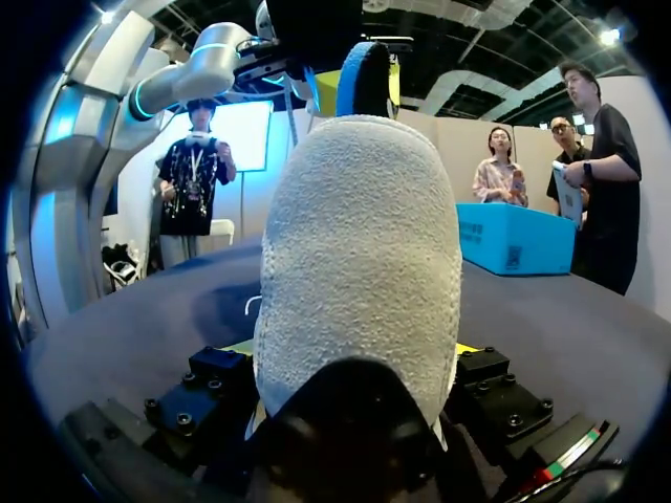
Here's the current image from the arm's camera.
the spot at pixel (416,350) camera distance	2 in
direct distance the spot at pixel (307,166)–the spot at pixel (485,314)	10 in
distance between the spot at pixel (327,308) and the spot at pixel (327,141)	2 in
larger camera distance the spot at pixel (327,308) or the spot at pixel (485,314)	the spot at pixel (485,314)
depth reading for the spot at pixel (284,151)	68 in
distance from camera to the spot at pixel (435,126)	68 in
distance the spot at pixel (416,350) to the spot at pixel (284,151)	80 in
